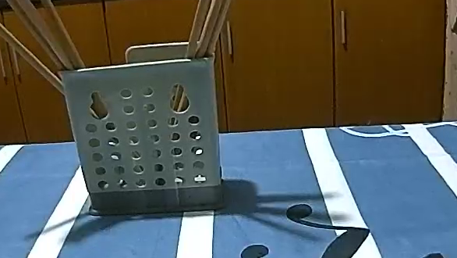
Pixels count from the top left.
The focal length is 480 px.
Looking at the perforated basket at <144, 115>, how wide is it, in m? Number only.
0.129
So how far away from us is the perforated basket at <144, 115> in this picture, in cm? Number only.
41.2
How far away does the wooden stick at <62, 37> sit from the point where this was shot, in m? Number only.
0.384
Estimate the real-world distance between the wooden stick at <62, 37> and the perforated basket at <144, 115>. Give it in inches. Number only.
3.8
